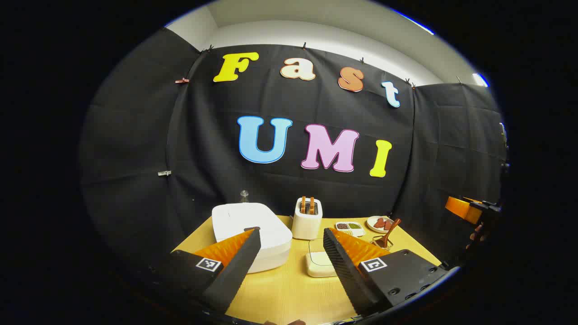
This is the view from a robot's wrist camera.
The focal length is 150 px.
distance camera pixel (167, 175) 0.692 m
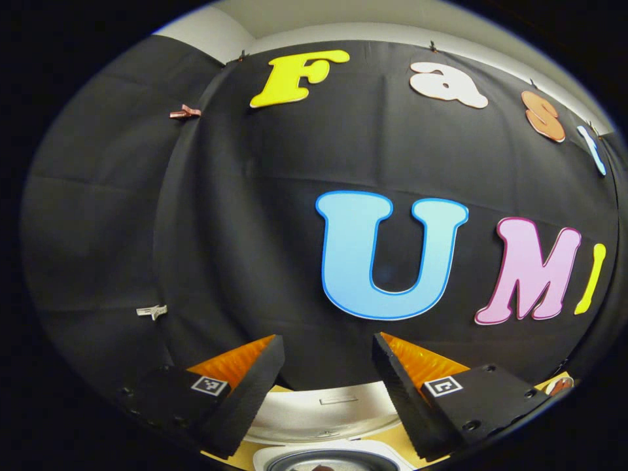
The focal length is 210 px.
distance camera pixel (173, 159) 0.515 m
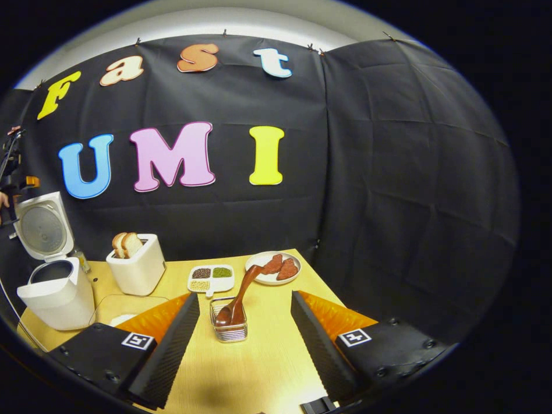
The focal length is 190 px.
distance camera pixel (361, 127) 0.804 m
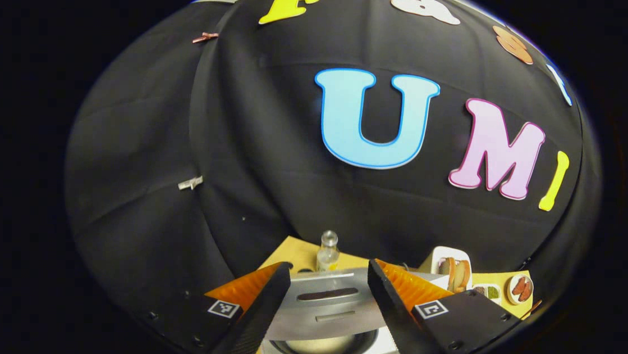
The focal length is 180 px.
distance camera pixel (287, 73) 0.454 m
